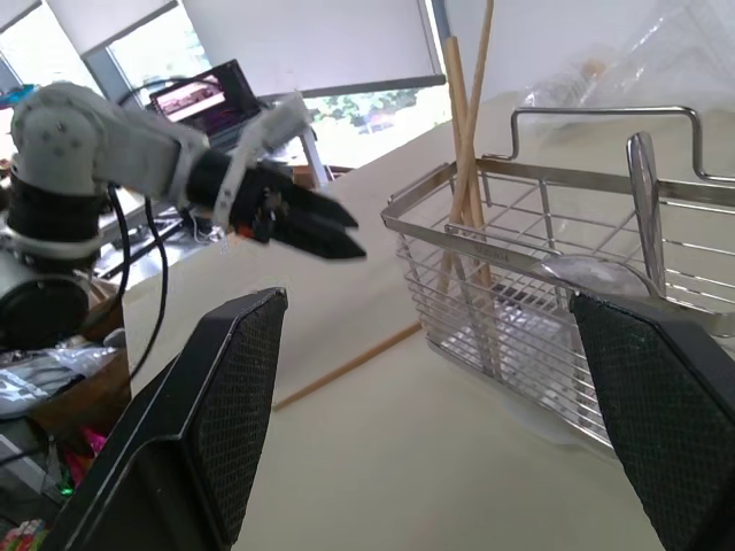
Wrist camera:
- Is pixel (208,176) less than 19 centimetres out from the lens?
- No
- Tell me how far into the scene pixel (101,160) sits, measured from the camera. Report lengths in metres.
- Estimated at 0.309 metres.
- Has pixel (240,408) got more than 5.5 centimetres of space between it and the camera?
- Yes
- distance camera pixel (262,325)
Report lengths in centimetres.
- 8.4 centimetres or so.
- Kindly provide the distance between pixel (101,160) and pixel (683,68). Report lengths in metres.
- They're about 0.609 metres apart.
